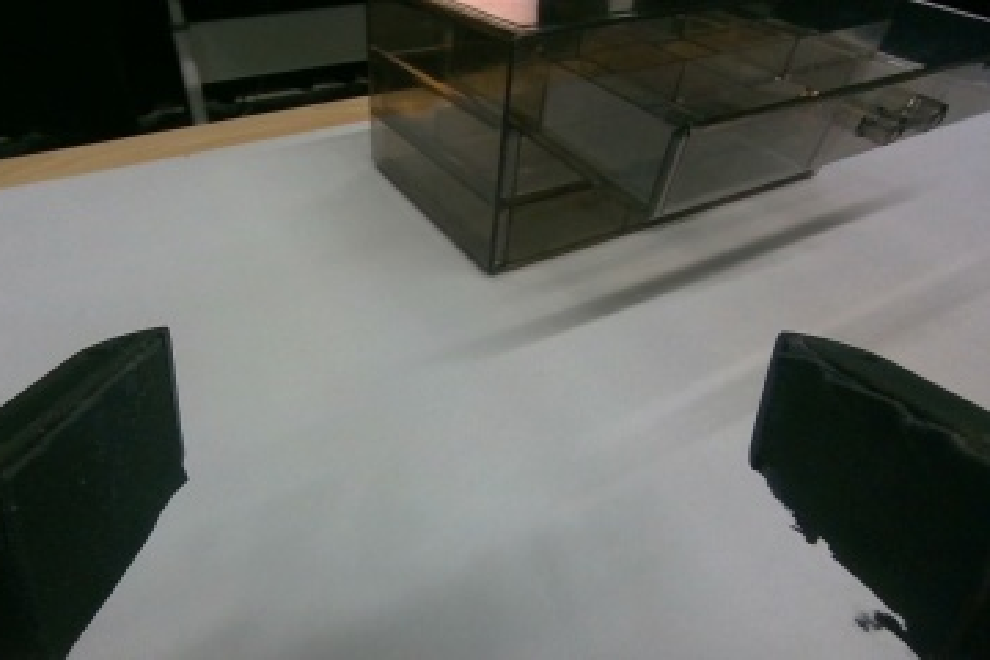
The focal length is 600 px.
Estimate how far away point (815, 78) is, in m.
0.29
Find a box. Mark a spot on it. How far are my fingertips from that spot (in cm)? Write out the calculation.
Where the fingertips would meet: pixel (460, 370), depth ≈ 11.4 cm
Box: pixel (581, 116), depth ≈ 20.7 cm
Ahead = object depth − fingertip depth = 20.7 − 11.4 = 9.3 cm
Right of the fingertips ≈ 5.0 cm
Down from the fingertips ≈ -8.2 cm
Total distance = √(ahead² + right² + down²) = √(9.3² + 5.0² + (-8.2)²) = 13.4 cm
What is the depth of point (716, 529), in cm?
18.2
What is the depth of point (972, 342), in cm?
24.6
